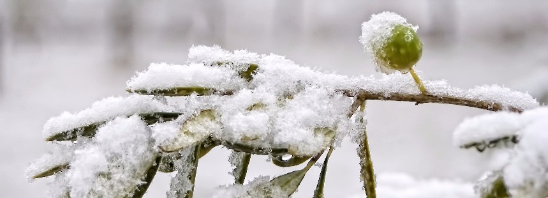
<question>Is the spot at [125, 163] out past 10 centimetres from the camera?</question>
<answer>Yes</answer>
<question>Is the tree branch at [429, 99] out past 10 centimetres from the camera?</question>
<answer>Yes</answer>
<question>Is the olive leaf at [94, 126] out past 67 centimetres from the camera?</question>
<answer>No</answer>
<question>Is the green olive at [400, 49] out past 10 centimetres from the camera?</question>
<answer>Yes</answer>
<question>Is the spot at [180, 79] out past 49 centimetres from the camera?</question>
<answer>No</answer>
